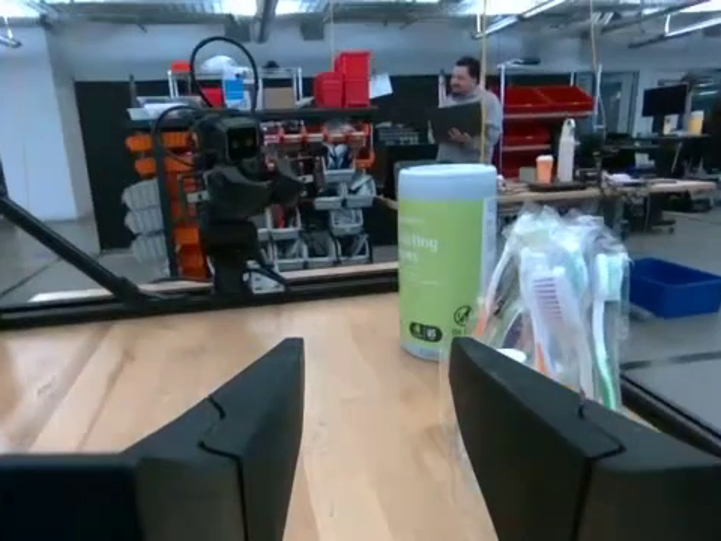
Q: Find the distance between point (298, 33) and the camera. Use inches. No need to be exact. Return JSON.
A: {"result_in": 186}
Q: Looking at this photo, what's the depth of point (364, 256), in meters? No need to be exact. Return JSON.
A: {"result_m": 2.42}
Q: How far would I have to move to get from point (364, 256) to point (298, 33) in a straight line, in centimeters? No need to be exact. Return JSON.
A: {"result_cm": 329}
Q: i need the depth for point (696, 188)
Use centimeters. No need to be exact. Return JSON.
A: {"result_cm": 276}
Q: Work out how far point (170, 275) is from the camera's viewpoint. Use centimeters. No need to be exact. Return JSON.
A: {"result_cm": 253}
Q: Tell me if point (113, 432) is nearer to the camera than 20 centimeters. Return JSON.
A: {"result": false}
